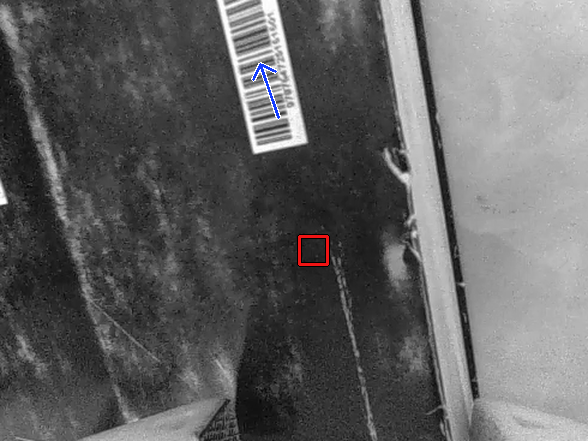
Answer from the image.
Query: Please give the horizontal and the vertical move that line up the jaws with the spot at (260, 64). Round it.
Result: left: 2 centimeters and up: 6 centimeters
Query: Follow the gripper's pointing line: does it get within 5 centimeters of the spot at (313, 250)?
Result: yes
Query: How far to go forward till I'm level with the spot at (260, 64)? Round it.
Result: 2 centimeters
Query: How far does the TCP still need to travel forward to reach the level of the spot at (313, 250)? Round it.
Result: 1 centimeter
